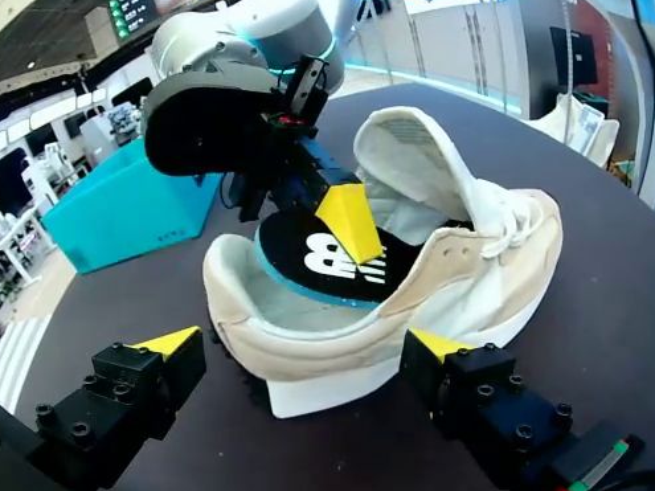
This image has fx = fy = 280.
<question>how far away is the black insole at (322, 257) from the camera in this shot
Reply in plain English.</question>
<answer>131 millimeters.</answer>
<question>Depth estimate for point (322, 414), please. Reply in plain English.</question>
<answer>168 millimeters, roughly.</answer>
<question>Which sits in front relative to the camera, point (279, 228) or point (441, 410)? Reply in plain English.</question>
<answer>Point (441, 410).</answer>
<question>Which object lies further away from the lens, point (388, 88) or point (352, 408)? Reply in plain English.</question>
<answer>It would be point (388, 88).</answer>
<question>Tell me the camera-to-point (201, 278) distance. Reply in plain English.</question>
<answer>Its depth is about 307 millimeters.</answer>
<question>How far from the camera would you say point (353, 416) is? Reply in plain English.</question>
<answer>Its depth is about 163 millimeters.</answer>
